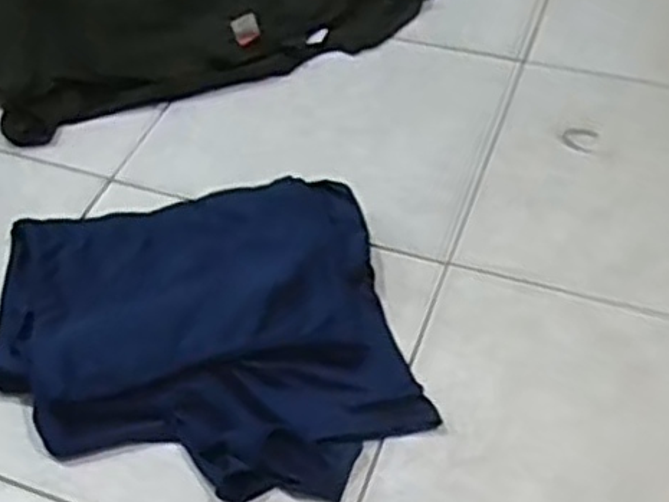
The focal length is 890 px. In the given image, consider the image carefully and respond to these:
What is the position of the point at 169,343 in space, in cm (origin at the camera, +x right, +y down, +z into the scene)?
(-15.2, 8.5, 80.1)

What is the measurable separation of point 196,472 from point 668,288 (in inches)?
19.09

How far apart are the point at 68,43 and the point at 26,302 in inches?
15.06

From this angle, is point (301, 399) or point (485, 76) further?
point (485, 76)

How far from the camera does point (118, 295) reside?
840 millimetres

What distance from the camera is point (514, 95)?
1.156m

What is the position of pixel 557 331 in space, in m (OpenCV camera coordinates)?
(0.206, 0.078, 0.871)

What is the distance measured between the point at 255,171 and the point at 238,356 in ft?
1.085

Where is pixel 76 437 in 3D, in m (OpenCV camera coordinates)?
(-0.231, 0.167, 0.762)

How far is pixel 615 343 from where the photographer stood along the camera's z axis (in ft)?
2.812

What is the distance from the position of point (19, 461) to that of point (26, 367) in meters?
0.096

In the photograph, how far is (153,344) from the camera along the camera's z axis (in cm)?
79.9

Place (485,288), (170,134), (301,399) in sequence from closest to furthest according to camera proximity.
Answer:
1. (301,399)
2. (485,288)
3. (170,134)

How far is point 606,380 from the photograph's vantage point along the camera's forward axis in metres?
0.829

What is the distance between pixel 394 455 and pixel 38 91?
2.047ft

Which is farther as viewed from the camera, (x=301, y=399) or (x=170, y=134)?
(x=170, y=134)

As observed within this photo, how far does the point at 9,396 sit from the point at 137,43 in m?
0.524

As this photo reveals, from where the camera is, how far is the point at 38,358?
80.6 centimetres

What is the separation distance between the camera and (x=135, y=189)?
1.018 metres

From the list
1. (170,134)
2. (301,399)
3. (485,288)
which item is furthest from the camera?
(170,134)

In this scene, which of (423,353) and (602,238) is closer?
(423,353)

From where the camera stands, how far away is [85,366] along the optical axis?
78.9cm

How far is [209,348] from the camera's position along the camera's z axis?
797 millimetres
